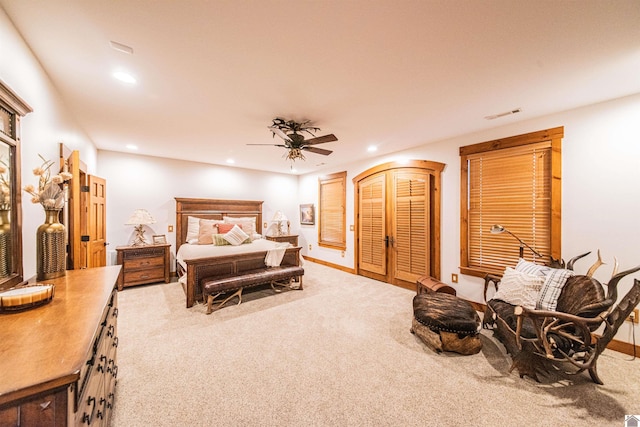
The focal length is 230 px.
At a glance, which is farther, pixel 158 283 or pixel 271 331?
pixel 158 283

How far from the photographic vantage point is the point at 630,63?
6.23 ft

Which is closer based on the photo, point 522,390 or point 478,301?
point 522,390

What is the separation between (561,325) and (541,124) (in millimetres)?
2439

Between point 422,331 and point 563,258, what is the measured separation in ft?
6.34

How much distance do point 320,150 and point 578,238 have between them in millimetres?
3250

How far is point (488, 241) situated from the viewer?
3.37m

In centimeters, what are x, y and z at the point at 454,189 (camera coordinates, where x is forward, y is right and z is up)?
(375, 216, 38)

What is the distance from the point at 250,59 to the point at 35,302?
199 cm

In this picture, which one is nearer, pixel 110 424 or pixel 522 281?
pixel 110 424

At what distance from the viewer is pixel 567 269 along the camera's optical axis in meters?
2.45

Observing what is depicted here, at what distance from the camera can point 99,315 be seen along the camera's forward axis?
107 centimetres

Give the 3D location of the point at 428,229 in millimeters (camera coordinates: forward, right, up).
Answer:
(4055, 1880, -277)

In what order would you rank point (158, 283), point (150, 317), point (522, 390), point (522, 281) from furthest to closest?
point (158, 283), point (150, 317), point (522, 281), point (522, 390)

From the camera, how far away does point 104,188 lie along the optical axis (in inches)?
151

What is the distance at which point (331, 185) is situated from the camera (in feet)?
20.1

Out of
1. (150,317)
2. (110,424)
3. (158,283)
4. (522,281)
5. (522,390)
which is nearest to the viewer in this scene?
(110,424)

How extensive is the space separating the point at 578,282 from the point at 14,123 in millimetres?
4446

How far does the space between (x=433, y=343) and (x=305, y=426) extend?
152cm

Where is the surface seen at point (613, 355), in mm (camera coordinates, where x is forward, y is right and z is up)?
(2385, 2991, -1447)

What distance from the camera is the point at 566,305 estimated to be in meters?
2.12

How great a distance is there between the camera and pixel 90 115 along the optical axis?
289cm

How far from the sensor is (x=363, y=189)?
5223 mm
